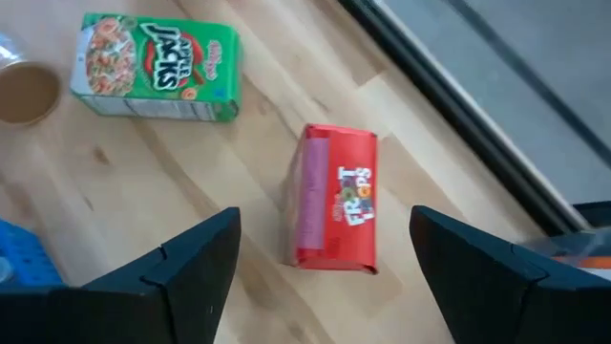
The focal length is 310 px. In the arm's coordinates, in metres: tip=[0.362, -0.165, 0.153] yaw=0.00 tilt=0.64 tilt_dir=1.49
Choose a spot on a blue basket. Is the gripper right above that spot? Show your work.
Blue basket: at (34, 272)
Going straight down, the gripper lands at: (322, 233)
Offset right in the image ≈ -0.183 m
Offset up in the image ≈ -0.021 m
Image right, in the arm's axes = (cos(yaw), sin(yaw)) = (cos(0.00), sin(0.00)) = (1.000, 0.000)
Image up, in the arm's axes = (-sin(yaw), cos(yaw)) = (0.000, 1.000)
Move = offset right × image right + offset up × image up = -0.183 × (1.000, 0.000) + (-0.021) × (0.000, 1.000) = (-0.183, -0.021) m
New position = tip + move = (0.362, -0.165) + (-0.183, -0.021) = (0.179, -0.186) m
Length of the move = √((-0.183)² + (-0.021)²) = 0.184 m
Lined up (within 0.02 m)? 0.184 ≥ 0.02, so no
